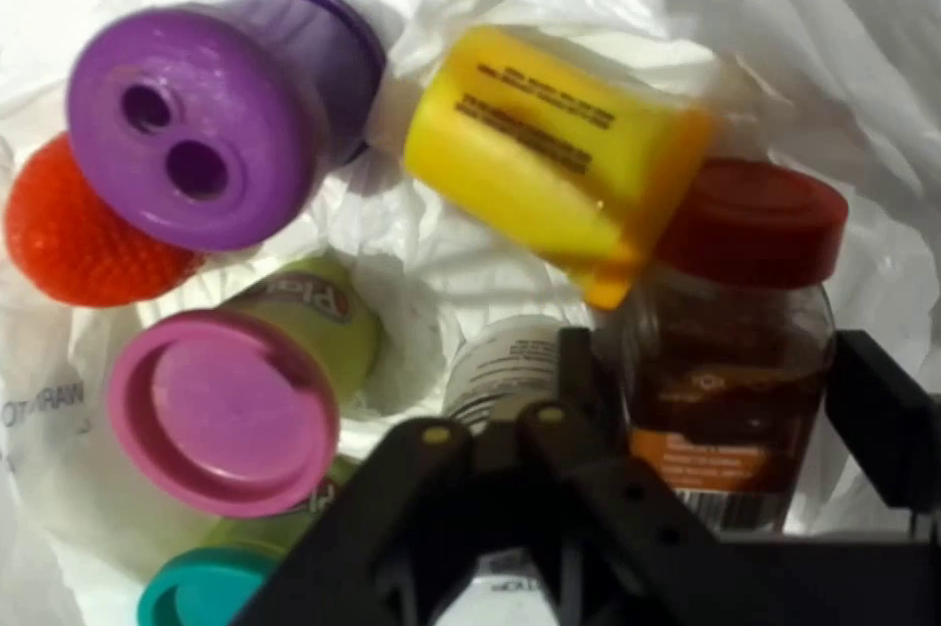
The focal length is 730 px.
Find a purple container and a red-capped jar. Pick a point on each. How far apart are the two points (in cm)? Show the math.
Purple container: at (224, 89), depth ≈ 12.5 cm
Red-capped jar: at (729, 320), depth ≈ 15.1 cm
Offset in the image plane ≈ 10.0 cm
Depth offset = 15.1 − 12.5 = 2.6 cm
Straight-line distance = √(offset in the image plane² + depth offset²) = √(10.0² + 2.6²) = 10.3 cm
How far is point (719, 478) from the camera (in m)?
0.160
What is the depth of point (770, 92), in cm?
16.6
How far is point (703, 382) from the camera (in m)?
0.150
